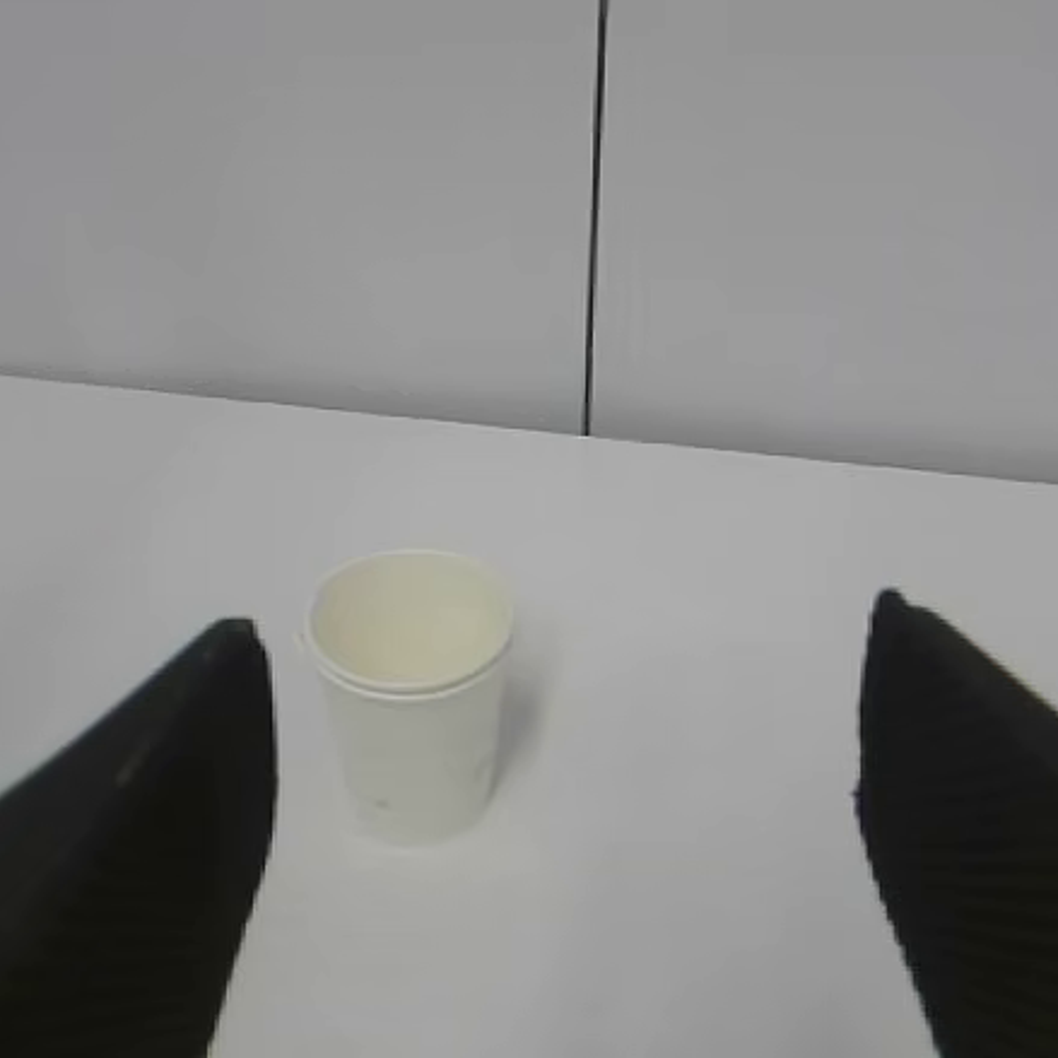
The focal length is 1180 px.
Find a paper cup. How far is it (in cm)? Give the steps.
Pixel: (406, 635)
Edge pixels: (387, 553), (468, 825)
Apparent size = √((468 - 387)² + (825 - 553)²) = 284 px
True size ≈ 10.5 cm
Depth = focal length · true size / apparent size = 1180 · 10.5 / 284 = 43.6 cm
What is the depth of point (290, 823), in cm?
44.4
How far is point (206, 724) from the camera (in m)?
0.101
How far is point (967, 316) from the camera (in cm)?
64.2
